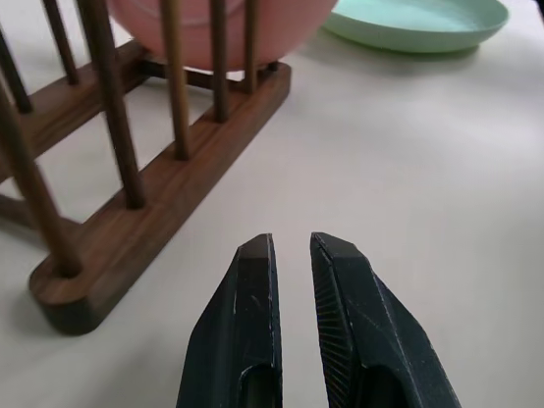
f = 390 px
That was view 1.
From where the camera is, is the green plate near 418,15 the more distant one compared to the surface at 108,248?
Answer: Yep
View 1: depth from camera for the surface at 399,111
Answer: Approx. 27.1 cm
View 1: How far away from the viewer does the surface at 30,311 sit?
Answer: Approx. 13.9 cm
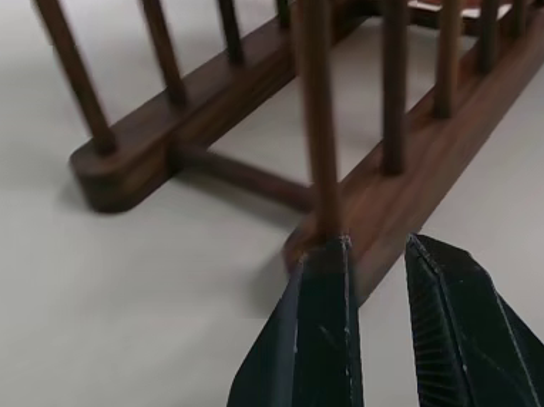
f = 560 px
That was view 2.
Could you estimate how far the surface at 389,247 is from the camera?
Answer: Approx. 16.7 cm
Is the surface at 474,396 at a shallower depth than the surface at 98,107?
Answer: Yep
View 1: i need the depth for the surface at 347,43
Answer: Approx. 35.2 cm
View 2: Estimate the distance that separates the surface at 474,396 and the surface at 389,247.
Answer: Approx. 10.9 cm
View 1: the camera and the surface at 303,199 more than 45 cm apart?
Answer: Nope
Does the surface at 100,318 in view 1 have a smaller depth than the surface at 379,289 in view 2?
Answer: Yep
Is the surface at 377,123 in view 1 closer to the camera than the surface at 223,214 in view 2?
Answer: Nope
